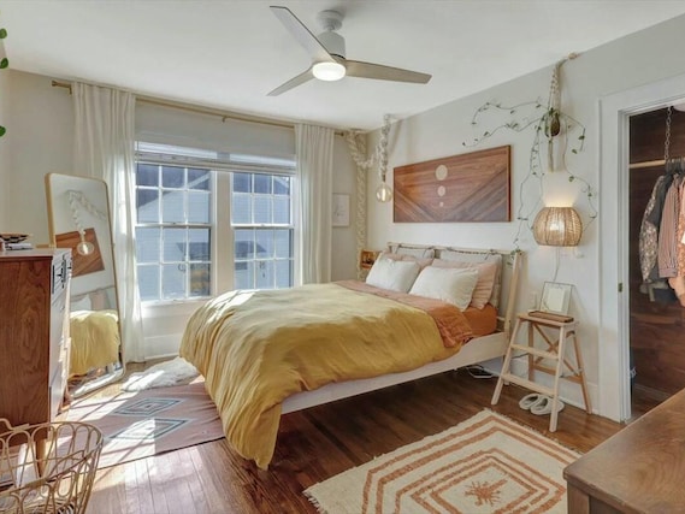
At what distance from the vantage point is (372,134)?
4.92 meters

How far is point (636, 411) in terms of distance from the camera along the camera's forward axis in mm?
2744

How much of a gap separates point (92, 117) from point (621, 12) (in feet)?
13.2

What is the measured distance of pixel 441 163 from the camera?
3895 mm

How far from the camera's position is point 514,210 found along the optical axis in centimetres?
325

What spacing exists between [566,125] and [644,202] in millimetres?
1007

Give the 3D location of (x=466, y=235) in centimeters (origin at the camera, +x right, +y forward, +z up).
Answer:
(119, 370, 21)

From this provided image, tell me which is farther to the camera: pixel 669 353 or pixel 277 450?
pixel 669 353

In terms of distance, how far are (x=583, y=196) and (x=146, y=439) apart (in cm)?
334

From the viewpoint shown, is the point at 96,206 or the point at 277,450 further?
the point at 96,206

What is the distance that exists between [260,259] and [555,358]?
3.16m

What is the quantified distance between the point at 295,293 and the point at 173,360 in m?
1.42

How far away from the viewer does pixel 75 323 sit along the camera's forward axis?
3.13m

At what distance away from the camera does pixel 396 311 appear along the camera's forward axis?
8.82 ft

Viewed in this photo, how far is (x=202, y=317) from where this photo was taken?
3063 mm

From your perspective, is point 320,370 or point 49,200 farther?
point 49,200

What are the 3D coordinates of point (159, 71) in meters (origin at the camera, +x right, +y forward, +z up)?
(-1.46, 3.18, 1.49)

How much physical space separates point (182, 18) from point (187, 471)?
8.52ft

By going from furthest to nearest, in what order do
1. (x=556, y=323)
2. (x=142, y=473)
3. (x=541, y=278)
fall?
(x=541, y=278), (x=556, y=323), (x=142, y=473)

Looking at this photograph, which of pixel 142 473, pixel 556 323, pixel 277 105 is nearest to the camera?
pixel 142 473

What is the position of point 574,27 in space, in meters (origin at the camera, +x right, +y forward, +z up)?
(1.45, 2.37, 1.43)

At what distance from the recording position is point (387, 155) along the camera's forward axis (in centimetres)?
459

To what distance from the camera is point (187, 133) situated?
13.0ft
